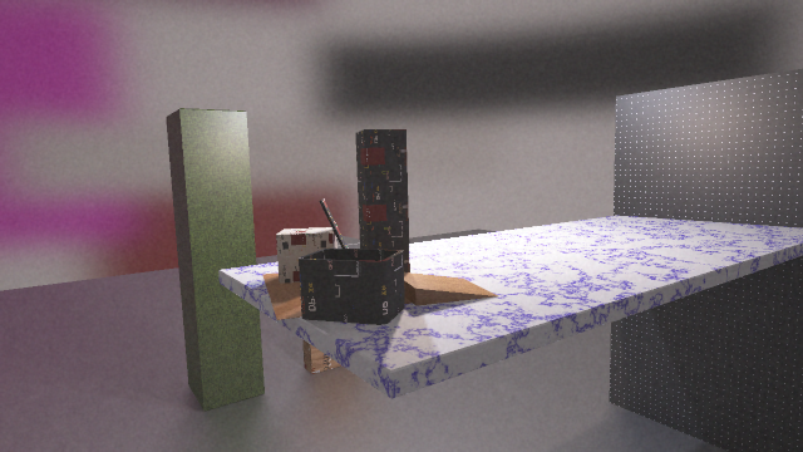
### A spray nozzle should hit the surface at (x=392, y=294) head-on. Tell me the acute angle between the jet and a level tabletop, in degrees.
0

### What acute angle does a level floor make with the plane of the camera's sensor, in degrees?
83

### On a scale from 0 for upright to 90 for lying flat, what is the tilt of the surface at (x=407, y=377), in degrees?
0

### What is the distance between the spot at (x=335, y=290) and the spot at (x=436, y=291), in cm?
15.3

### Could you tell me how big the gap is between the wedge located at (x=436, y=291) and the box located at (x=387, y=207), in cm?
1.7

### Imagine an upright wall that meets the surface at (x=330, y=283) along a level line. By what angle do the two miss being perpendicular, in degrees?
90

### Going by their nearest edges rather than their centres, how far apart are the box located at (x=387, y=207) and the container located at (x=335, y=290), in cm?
10.5

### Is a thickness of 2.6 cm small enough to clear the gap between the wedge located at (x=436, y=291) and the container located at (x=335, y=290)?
Nope

